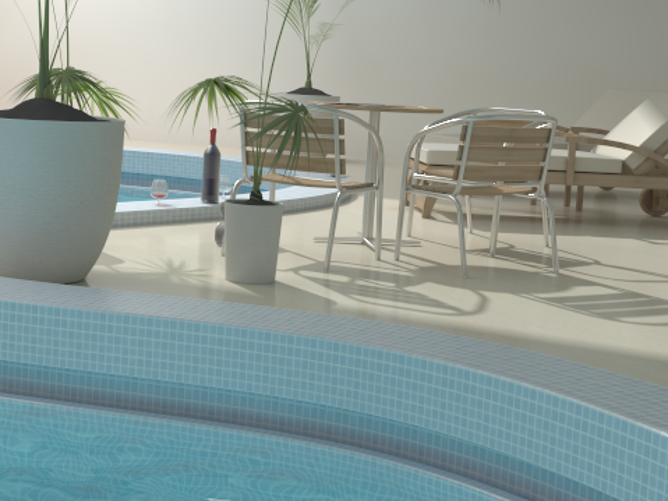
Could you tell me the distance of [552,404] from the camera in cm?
330

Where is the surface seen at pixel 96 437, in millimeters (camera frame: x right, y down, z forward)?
(-719, 565, 3755)

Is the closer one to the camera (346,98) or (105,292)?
(105,292)

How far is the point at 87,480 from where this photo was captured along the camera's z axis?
3372mm

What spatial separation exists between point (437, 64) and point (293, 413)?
30.0 feet

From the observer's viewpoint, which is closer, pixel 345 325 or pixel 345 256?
pixel 345 325

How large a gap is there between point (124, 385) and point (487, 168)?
2274mm

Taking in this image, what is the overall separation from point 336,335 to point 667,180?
4.67 metres

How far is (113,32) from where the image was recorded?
44.5 ft

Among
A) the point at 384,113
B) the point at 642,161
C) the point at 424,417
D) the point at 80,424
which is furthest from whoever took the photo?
the point at 384,113

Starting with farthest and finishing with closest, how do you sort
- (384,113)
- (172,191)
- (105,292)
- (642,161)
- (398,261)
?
(384,113), (172,191), (642,161), (398,261), (105,292)

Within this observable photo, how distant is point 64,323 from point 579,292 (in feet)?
7.76

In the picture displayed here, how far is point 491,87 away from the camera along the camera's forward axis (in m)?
12.6

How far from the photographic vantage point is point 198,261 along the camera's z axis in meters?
5.56

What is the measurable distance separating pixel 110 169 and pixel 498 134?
1864 mm

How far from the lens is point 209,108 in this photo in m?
5.41

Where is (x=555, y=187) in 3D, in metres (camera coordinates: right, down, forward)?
(1.88, -0.54, 10.65)

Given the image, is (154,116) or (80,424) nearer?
(80,424)

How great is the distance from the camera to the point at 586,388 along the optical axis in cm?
336

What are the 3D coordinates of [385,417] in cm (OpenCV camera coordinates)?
(15, 51, 382)

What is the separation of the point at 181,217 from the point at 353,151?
630 cm

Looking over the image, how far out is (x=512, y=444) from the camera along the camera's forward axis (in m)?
3.42

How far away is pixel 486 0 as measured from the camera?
491 inches
